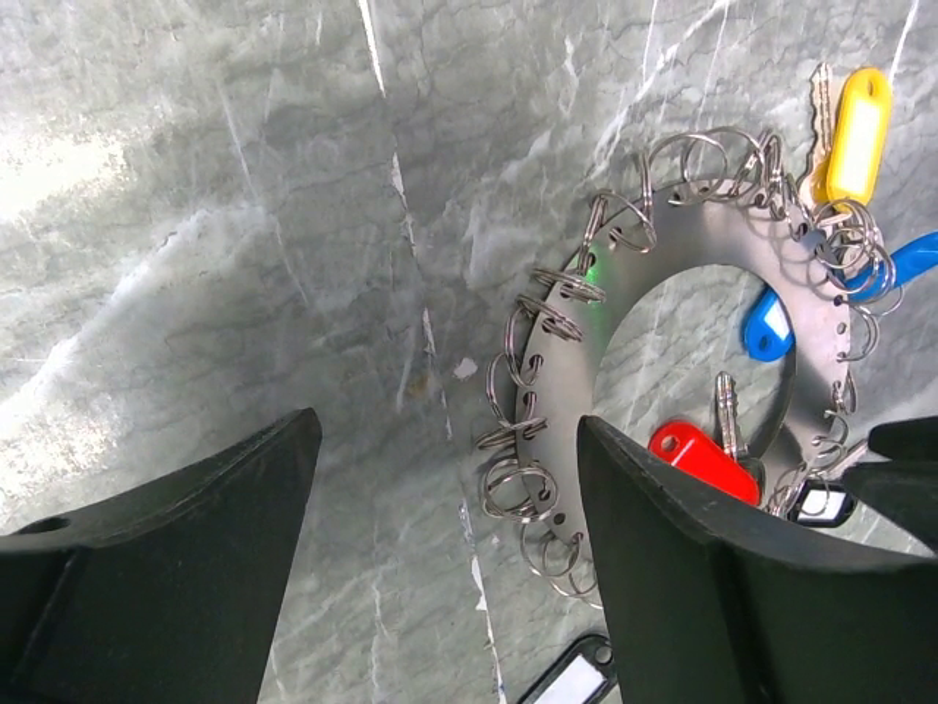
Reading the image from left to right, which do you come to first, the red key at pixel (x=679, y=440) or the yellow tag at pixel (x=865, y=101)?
the red key
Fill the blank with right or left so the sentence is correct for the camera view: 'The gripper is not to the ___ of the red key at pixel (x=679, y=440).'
right
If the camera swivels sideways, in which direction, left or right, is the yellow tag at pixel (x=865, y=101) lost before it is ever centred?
left
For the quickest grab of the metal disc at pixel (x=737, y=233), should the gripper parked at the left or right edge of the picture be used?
right
